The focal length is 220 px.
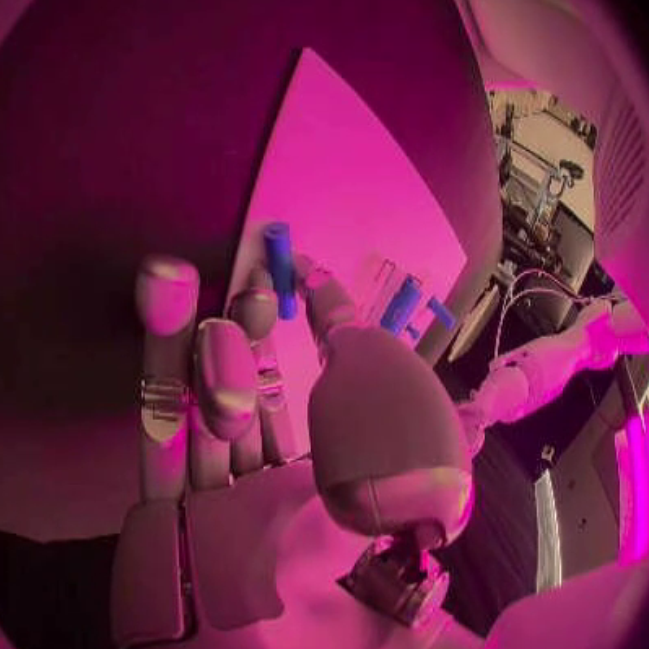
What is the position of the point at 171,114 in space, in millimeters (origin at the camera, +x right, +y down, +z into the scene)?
(-60, -71, 60)

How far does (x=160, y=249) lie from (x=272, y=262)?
6.0 centimetres

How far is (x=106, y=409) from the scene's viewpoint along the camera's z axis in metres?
0.099

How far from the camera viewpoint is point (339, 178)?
0.404 ft

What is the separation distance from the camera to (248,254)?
0.114 metres

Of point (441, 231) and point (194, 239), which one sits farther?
point (441, 231)

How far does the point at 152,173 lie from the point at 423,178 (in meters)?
0.201

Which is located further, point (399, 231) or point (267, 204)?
point (399, 231)

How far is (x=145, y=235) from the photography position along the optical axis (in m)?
0.077

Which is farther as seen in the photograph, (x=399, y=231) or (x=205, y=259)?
(x=399, y=231)

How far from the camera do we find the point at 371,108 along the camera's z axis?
0.110 m

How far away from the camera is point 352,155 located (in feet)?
0.395

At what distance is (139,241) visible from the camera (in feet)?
0.251

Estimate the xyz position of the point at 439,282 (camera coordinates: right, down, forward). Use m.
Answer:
(0.182, -0.054, 0.320)

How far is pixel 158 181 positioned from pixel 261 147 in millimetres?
50

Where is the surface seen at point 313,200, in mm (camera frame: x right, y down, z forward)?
(-6, -58, 121)

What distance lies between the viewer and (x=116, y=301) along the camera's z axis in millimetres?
80

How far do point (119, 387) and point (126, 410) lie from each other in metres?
0.020

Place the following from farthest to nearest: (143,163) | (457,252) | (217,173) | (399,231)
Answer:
1. (457,252)
2. (399,231)
3. (217,173)
4. (143,163)

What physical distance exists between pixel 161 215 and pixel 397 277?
0.207 meters

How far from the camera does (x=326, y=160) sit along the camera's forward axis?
0.368ft

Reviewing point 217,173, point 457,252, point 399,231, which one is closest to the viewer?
point 217,173

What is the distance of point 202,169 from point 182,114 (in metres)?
0.023
